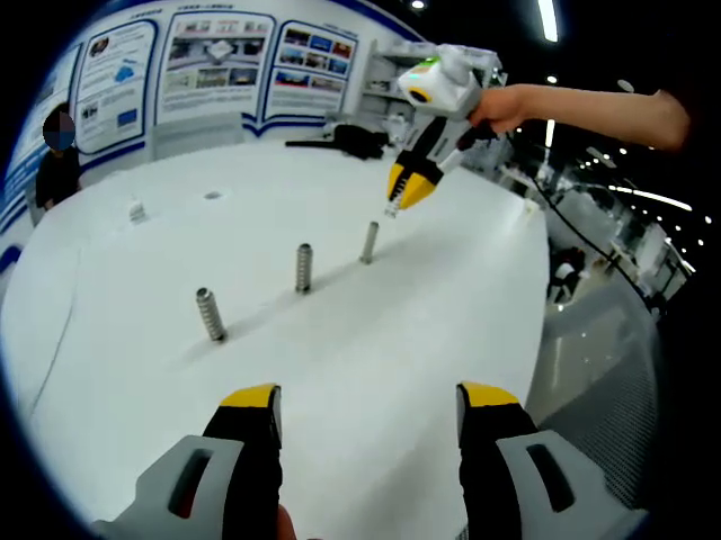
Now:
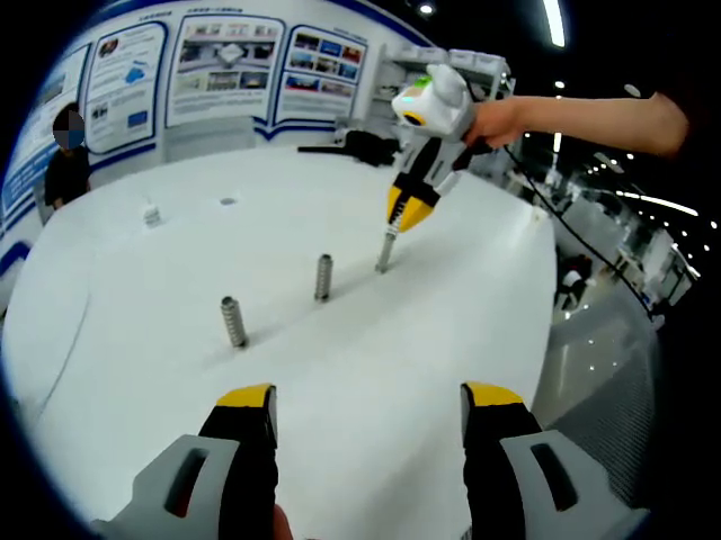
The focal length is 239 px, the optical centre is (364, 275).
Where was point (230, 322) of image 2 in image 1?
[206, 314]
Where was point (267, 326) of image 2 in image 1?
[246, 319]
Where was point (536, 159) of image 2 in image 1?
[528, 153]
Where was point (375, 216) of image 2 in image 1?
[363, 208]
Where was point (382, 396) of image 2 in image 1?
[367, 393]
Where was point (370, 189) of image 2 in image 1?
[358, 182]
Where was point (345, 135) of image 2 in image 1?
[334, 129]
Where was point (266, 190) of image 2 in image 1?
[252, 184]
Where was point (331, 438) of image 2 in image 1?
[313, 438]
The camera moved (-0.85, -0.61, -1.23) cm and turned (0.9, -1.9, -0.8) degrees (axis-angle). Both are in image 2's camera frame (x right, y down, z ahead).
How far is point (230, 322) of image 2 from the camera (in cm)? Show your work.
In image 1: (206, 314)
Lens distortion: too large to triangulate
Depth ≈ 17.0 cm
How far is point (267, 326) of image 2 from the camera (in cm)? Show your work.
In image 1: (246, 319)
Lens distortion: too large to triangulate
Depth ≈ 22.1 cm
